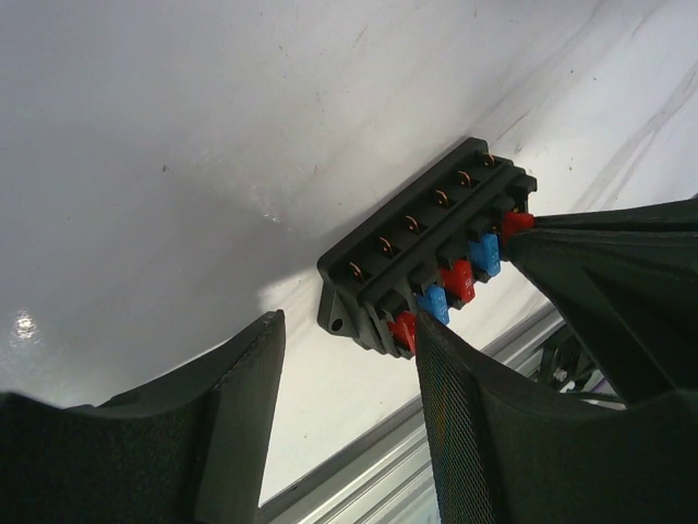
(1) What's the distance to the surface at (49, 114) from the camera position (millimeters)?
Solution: about 96 mm
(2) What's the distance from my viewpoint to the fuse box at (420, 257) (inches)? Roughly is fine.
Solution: about 6 in
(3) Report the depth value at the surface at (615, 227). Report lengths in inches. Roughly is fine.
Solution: about 6 in
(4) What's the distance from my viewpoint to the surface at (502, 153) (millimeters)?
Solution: about 213 mm
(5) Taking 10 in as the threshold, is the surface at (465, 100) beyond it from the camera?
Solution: nope
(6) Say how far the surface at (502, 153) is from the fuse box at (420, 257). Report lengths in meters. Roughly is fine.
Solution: about 0.09 m
